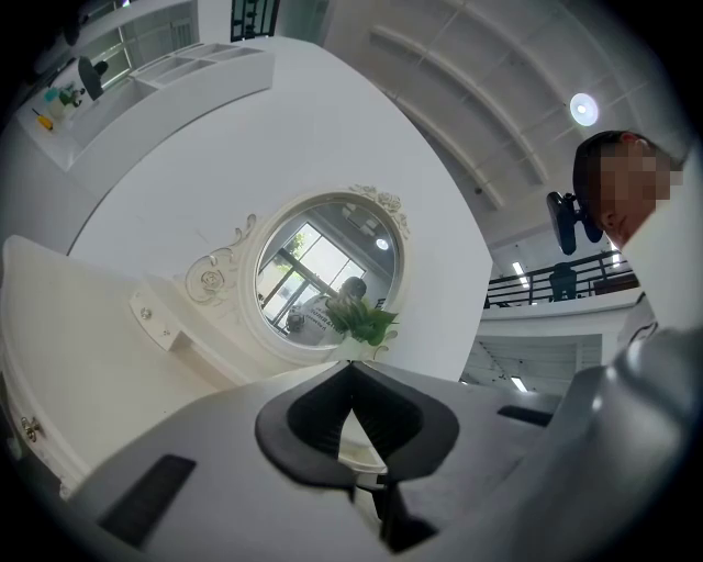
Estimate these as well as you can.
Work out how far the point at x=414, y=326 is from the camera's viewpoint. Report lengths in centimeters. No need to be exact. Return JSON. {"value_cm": 61}
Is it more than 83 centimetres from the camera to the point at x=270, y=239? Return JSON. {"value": false}
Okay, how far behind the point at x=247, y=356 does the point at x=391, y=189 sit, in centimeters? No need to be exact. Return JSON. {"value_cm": 28}
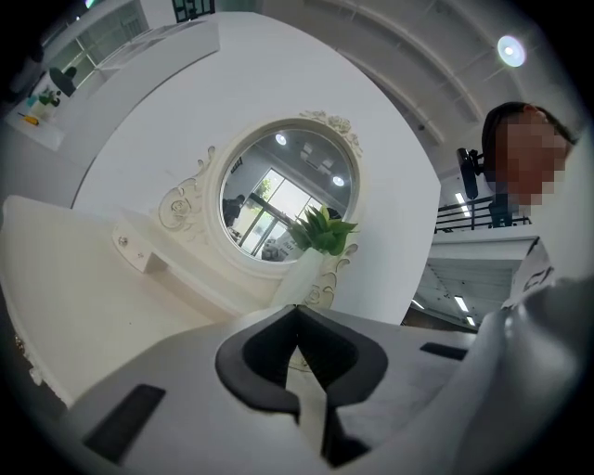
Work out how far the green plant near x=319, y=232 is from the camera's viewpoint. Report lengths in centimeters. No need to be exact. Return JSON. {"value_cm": 34}
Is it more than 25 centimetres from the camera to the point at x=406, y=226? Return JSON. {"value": true}
